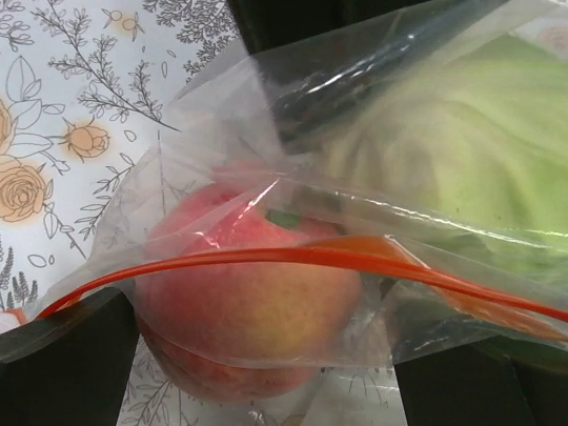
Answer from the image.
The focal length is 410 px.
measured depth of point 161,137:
196 mm
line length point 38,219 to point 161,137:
67 mm
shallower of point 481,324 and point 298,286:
point 481,324
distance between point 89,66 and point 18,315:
123 mm
